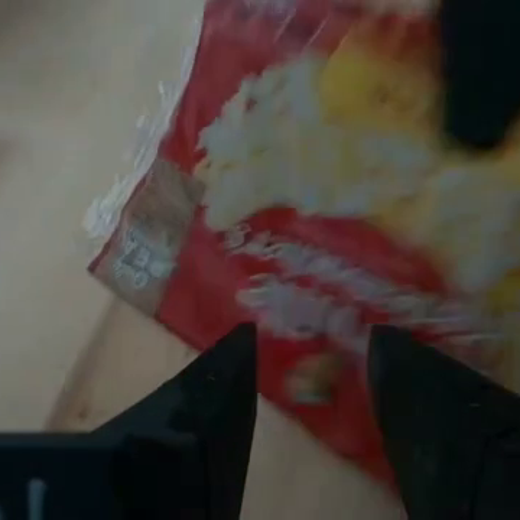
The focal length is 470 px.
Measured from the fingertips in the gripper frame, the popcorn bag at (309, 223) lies 0.0 inches left, 0.9 inches up and 1.2 inches forward.
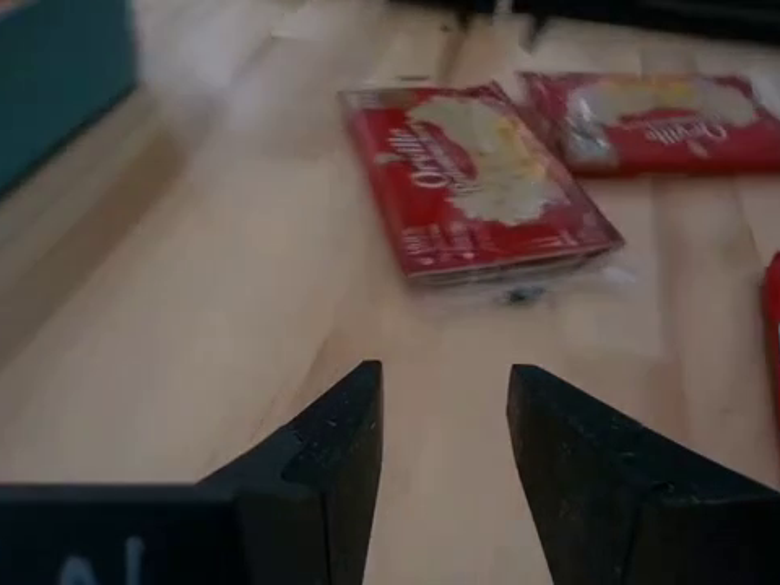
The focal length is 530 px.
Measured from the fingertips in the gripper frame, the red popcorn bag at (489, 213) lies 1.1 inches right, 0.3 inches up and 5.8 inches forward.
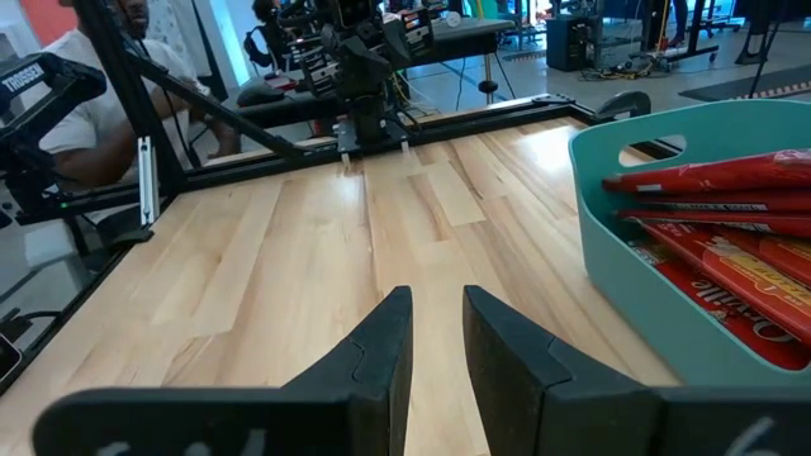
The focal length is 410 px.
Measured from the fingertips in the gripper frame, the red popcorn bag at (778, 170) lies 7.8 inches right, 0.3 inches up and 5.1 inches forward.
